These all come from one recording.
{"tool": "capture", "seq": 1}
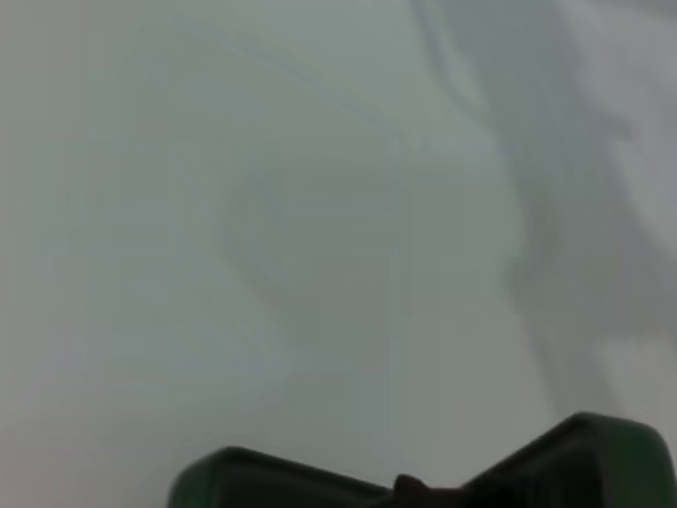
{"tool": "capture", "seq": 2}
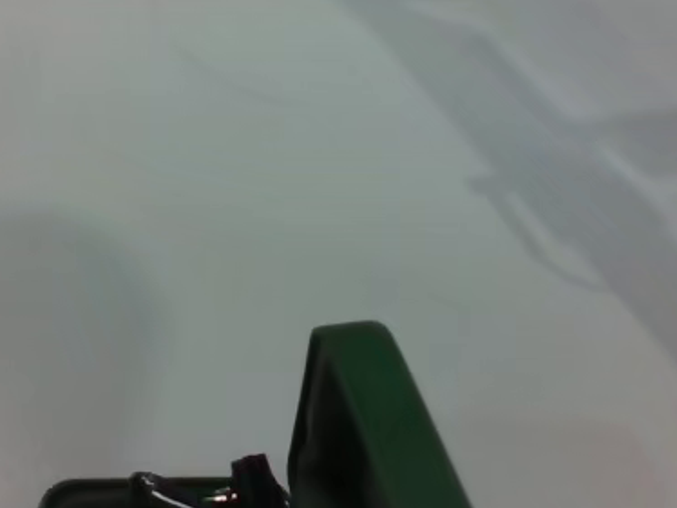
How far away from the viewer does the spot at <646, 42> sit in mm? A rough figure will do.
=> roughly 573 mm
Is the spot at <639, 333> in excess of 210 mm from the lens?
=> yes
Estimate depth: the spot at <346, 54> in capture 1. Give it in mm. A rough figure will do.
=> roughly 336 mm
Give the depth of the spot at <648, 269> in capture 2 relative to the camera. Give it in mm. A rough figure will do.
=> roughly 432 mm
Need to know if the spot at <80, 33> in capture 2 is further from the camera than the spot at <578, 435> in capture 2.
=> yes
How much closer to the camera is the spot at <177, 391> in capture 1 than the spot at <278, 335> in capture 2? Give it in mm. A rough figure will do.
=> 91 mm
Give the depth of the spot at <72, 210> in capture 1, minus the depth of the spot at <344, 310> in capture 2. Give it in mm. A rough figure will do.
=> -103 mm
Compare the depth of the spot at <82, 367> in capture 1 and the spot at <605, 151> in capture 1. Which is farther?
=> the spot at <605, 151> in capture 1
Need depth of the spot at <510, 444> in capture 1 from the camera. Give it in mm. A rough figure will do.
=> roughly 304 mm
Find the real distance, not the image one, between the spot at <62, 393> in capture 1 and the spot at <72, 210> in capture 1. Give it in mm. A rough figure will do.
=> roughly 46 mm
